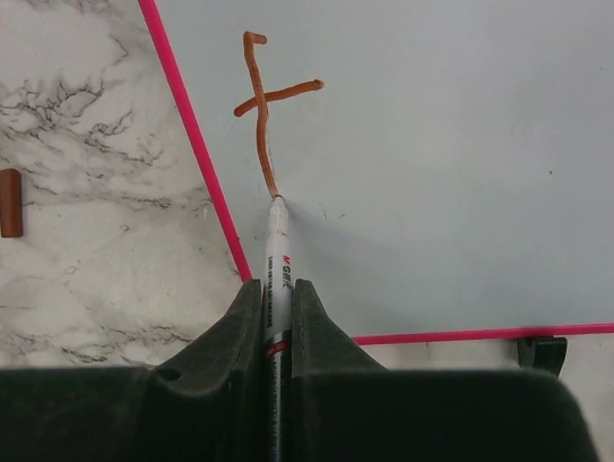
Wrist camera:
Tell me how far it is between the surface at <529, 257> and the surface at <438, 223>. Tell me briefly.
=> It comes to 4.2 cm.
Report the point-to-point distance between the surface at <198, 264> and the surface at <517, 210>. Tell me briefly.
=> Roughly 16.9 cm in a straight line.
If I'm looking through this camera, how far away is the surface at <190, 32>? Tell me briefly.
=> The camera is 15.1 cm from the surface at <190, 32>.
